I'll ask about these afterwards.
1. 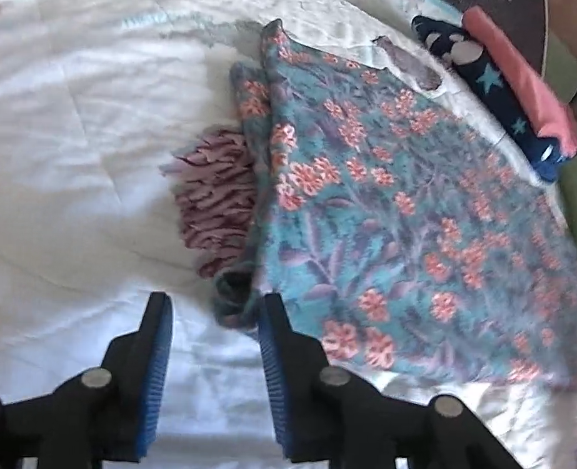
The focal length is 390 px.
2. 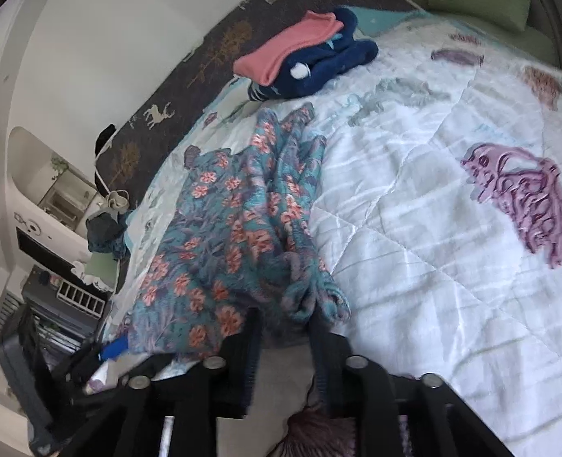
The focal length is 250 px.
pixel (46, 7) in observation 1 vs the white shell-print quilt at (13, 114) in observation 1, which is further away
Pixel (46, 7) in observation 1
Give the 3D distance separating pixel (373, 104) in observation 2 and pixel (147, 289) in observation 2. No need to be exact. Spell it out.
Twenty-eight centimetres
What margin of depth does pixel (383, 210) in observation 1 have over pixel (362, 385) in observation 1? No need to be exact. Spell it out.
Fourteen centimetres
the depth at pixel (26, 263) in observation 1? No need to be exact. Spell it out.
Thirteen centimetres
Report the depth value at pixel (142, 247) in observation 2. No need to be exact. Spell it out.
Fifty-eight centimetres
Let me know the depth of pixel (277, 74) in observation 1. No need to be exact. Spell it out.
Twenty-four centimetres
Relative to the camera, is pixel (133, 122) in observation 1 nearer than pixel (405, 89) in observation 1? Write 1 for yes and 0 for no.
1
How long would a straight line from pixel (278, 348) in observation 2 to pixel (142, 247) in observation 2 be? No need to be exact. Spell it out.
Fifty-eight centimetres
